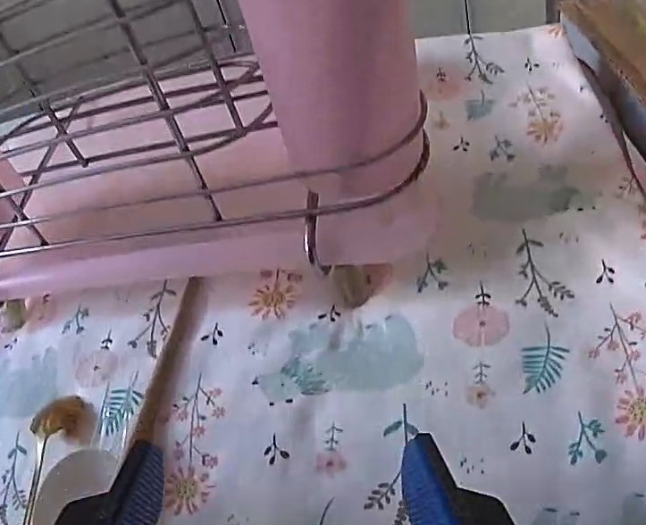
How far is the spot at pixel 31,180 located from the chopstick seen at 168,362?
Answer: ~0.151 metres
Looking at this photo, would you say the chopstick seen at 168,362 is nearer to the camera than the spot at pixel 76,151? (Y/N)
Answer: Y
how far behind the spot at pixel 334,379, depth-wise, is the spot at pixel 141,208?
Answer: ~0.037 metres
Please tell me the depth of the spot at pixel 556,229 as seen from the camera.
Answer: ~0.234 metres
